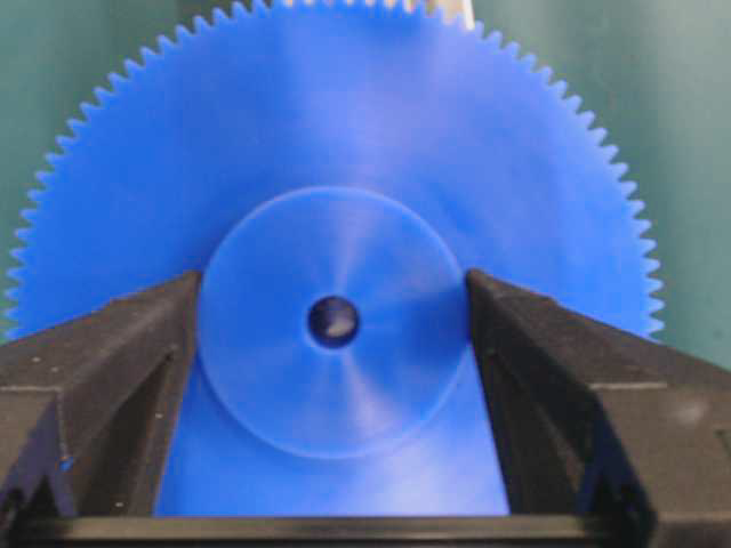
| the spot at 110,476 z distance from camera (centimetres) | 12.0 |
